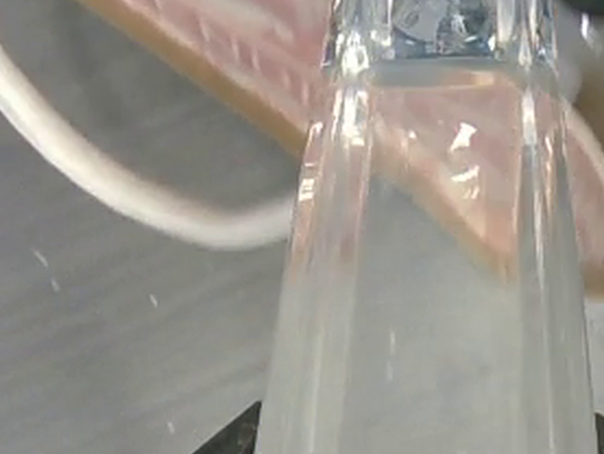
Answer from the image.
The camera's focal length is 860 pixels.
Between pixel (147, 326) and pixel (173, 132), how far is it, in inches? 4.3 in.
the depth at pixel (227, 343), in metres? 0.492 m.
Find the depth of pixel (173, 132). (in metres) 0.491 m.
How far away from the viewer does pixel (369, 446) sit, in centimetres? 10.9 cm.
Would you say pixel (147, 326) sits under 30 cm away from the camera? No.
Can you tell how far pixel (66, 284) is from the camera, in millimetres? 503 mm.
